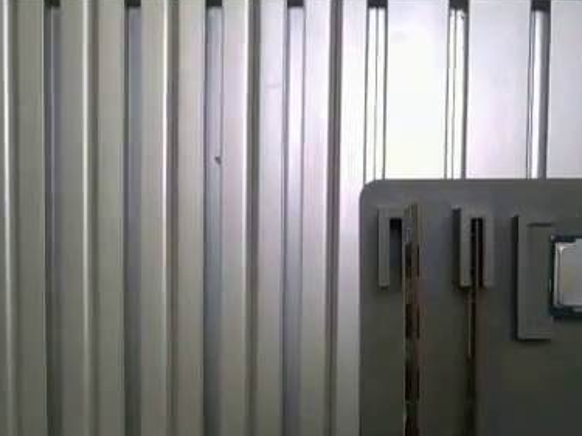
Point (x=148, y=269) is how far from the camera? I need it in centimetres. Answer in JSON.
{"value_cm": 31}
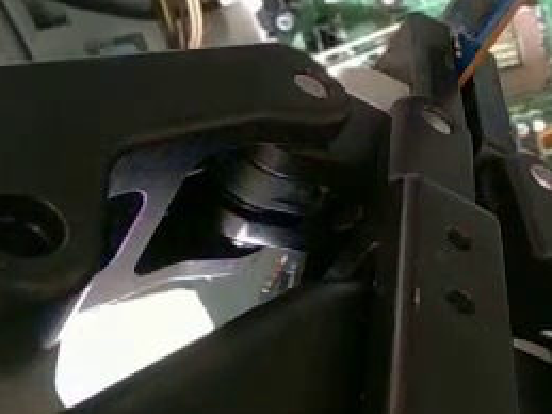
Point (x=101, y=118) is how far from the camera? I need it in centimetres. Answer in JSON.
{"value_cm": 9}
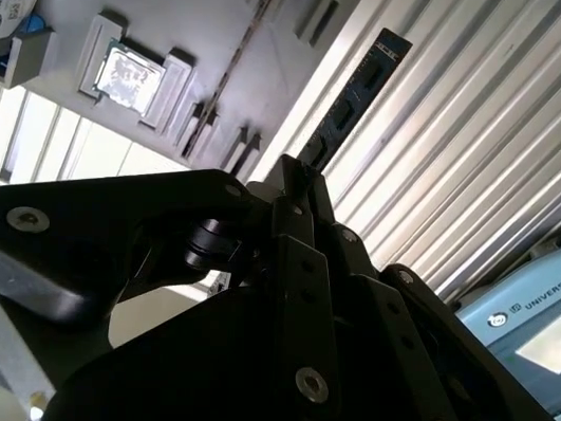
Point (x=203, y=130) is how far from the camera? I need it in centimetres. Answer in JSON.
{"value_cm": 28}
